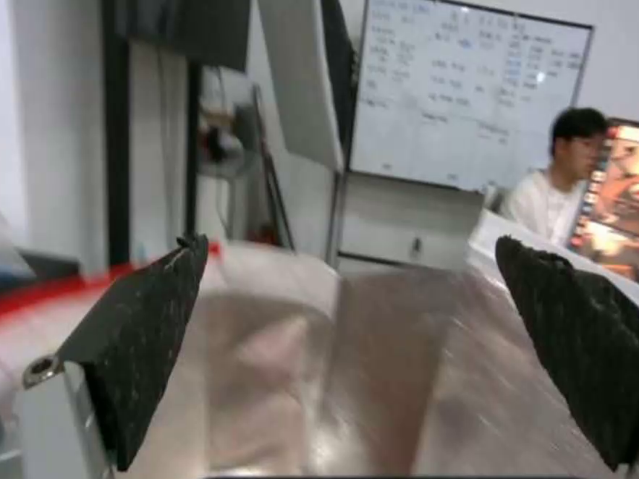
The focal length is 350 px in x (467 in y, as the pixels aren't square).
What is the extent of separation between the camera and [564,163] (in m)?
1.76

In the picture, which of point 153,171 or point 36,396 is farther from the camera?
point 153,171

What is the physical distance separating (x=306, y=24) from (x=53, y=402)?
4.985ft

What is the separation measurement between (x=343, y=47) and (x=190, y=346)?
5.232ft

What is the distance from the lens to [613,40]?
2527mm

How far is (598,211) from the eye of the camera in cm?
105.1

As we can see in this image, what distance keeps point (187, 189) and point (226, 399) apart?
114.8cm

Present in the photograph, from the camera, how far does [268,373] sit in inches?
12.04

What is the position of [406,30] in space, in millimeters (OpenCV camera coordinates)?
(605, -1098, 2469)

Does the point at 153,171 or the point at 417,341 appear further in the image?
the point at 153,171

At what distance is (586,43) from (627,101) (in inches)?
19.54

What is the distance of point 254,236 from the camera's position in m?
2.82

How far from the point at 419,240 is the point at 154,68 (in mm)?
2327

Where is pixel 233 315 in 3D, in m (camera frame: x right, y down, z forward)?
(-0.067, 0.045, 0.276)

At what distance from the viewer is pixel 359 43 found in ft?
8.28

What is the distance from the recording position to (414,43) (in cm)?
249.0

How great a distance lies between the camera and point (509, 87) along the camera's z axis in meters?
2.57

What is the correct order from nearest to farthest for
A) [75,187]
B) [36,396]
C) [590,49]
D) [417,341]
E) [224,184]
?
1. [36,396]
2. [417,341]
3. [75,187]
4. [224,184]
5. [590,49]

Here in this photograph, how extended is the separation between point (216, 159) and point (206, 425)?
1757 millimetres

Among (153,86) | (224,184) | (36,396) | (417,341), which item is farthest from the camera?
(224,184)

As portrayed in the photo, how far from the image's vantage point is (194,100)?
1253 mm

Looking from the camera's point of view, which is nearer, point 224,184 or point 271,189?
point 224,184

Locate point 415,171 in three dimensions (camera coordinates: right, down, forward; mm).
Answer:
(727, -385, 2675)
